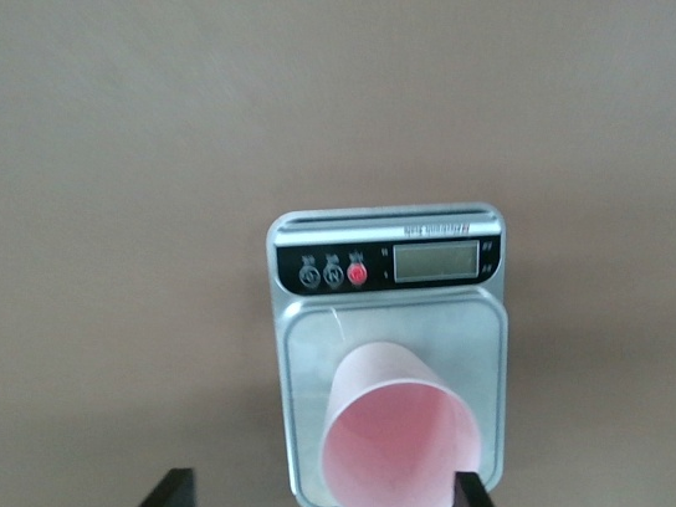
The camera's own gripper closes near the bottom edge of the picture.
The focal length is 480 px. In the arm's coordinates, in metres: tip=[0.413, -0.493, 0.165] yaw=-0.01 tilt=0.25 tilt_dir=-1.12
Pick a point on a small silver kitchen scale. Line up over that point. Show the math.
Small silver kitchen scale: pixel (383, 264)
Going straight down, the gripper lands at: (311, 334)
Error right in the picture ~ 0.047 m
Error up in the picture ~ 0.040 m
Picture right, in the arm's axes = (cos(yaw), sin(yaw)) = (cos(-0.01), sin(-0.01)) = (1.000, -0.010)
Picture up, in the arm's axes = (-sin(yaw), cos(yaw)) = (0.010, 1.000)
Move = error right * picture right + error up * picture up = 0.047 * (1.000, -0.010) + 0.040 * (0.010, 1.000) = (0.047, 0.040) m
Goal = tip + move = (0.413, -0.493) + (0.047, 0.040) = (0.460, -0.453) m
Length of the move = sqrt(0.047**2 + 0.040**2) = 0.062 m
Lined up already (within 0.02 m)? 0.062 >= 0.02, so no
